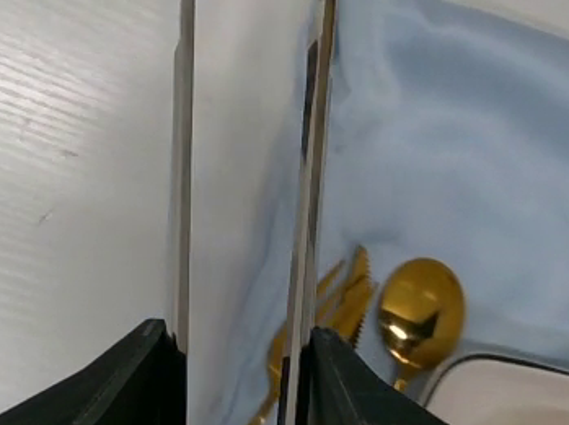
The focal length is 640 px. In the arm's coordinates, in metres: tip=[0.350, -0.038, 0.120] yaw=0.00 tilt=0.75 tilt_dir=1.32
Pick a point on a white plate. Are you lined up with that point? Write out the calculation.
White plate: pixel (506, 403)
Spot straight below the gripper: (186, 266)
Offset right in the picture: about 0.131 m
Offset up in the picture: about -0.058 m
Picture right, in the arm's axes = (cos(yaw), sin(yaw)) = (cos(0.00), sin(0.00)) = (1.000, 0.000)
Picture up, in the arm's axes = (-sin(yaw), cos(yaw)) = (0.000, 1.000)
Move = offset right * picture right + offset up * picture up = 0.131 * (1.000, 0.000) + (-0.058) * (0.000, 1.000) = (0.131, -0.058) m
Goal = tip + move = (0.350, -0.038) + (0.131, -0.058) = (0.481, -0.096) m
Length of the move = sqrt(0.131^2 + (-0.058)^2) = 0.143 m
Lined up (within 0.02 m)? 0.143 >= 0.02, so no
